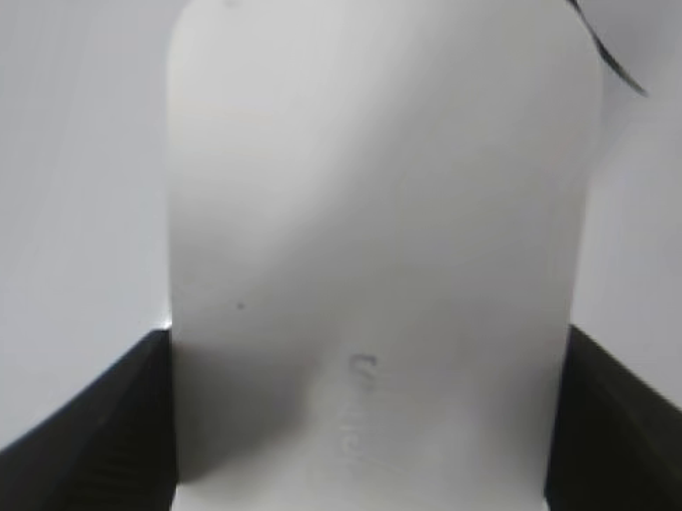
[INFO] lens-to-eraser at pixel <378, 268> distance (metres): 0.099
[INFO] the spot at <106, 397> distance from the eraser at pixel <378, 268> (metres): 0.040
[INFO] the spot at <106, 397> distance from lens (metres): 0.093
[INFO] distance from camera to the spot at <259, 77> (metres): 0.094
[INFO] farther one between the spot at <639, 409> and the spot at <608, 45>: spot at <608, 45>
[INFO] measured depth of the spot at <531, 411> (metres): 0.105
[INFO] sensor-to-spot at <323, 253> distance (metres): 0.099
